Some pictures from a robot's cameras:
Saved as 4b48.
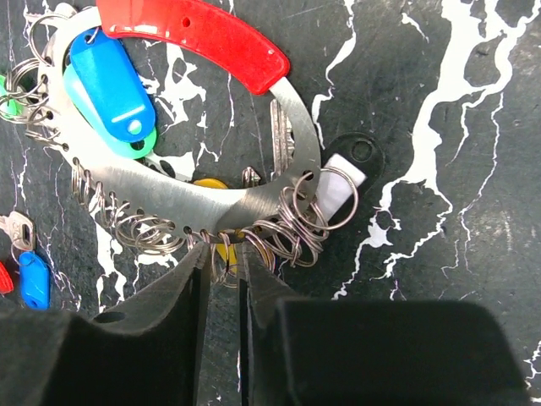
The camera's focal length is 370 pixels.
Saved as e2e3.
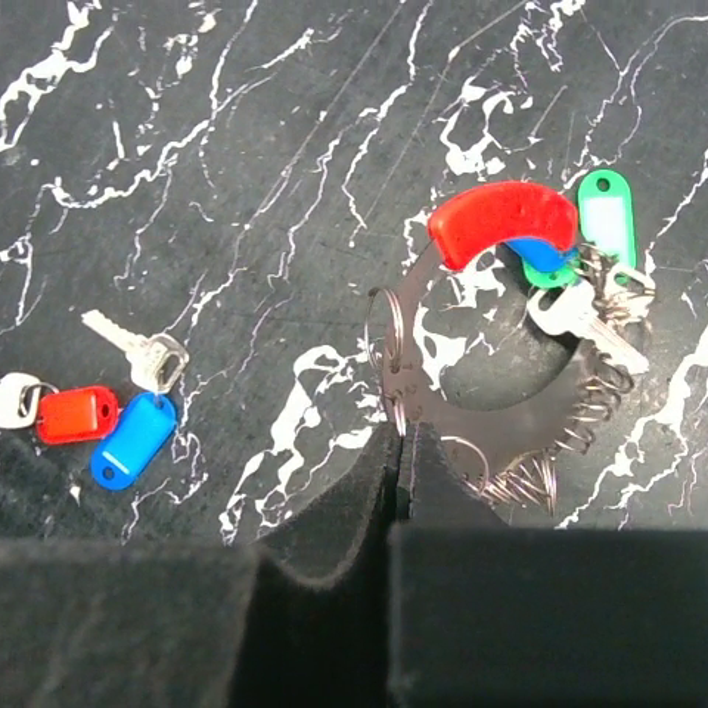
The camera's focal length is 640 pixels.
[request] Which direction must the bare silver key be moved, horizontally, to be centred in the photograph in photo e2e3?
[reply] Left
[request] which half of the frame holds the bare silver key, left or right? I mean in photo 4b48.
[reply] Left
